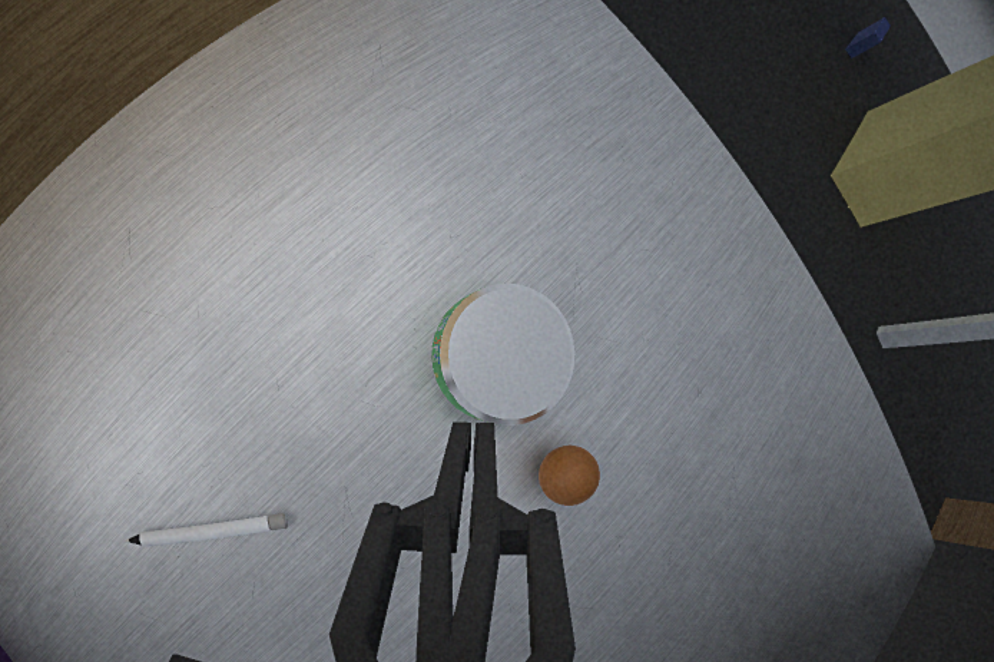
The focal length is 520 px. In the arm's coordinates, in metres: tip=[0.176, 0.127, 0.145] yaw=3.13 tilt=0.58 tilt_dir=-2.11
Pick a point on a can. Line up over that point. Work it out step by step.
Can: pixel (503, 354)
Spot straight below the gripper: (415, 408)
Error right in the image ≈ 0.046 m
Error up in the image ≈ 0.035 m
Image right, in the arm's axes = (cos(yaw), sin(yaw)) = (cos(3.13), sin(3.13)) = (-1.000, 0.012)
Image up, in the arm's axes = (-sin(yaw), cos(yaw)) = (-0.012, -1.000)
Move = error right · image right + error up · image up = 0.046 · (-1.000, 0.012) + 0.035 · (-0.012, -1.000) = (-0.046, -0.034) m
Goal = tip + move = (0.176, 0.127) + (-0.046, -0.034) = (0.130, 0.093) m
Distance to move = √((-0.046)² + (-0.034)²) = 0.057 m
Lined up before the move (within 0.02 m)? 0.057 ≥ 0.02, so no
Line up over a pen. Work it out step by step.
Pen: pixel (211, 530)
Spot straight below the gripper: (415, 408)
Error right in the image ≈ -0.127 m
Error up in the image ≈ -0.080 m
Image right, in the arm's axes = (cos(yaw), sin(yaw)) = (cos(3.13), sin(3.13)) = (-1.000, 0.012)
Image up, in the arm's axes = (-sin(yaw), cos(yaw)) = (-0.012, -1.000)
Move = error right · image right + error up · image up = -0.127 · (-1.000, 0.012) + (-0.080) · (-0.012, -1.000) = (0.128, 0.078) m
Goal = tip + move = (0.176, 0.127) + (0.128, 0.078) = (0.304, 0.205) m
Distance to move = √(0.128² + 0.078²) = 0.150 m
Lined up before the move (within 0.02 m)? 0.150 ≥ 0.02, so no
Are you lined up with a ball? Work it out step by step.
Ball: pixel (569, 475)
Spot straight below the gripper: (415, 408)
Error right in the image ≈ 0.088 m
Error up in the image ≈ -0.038 m
Image right, in the arm's axes = (cos(yaw), sin(yaw)) = (cos(3.13), sin(3.13)) = (-1.000, 0.012)
Image up, in the arm's axes = (-sin(yaw), cos(yaw)) = (-0.012, -1.000)
Move = error right · image right + error up · image up = 0.088 · (-1.000, 0.012) + (-0.038) · (-0.012, -1.000) = (-0.088, 0.039) m
Goal = tip + move = (0.176, 0.127) + (-0.088, 0.039) = (0.088, 0.166) m
Distance to move = √((-0.088)² + 0.039²) = 0.096 m
Lined up (within 0.02 m)? 0.096 ≥ 0.02, so no
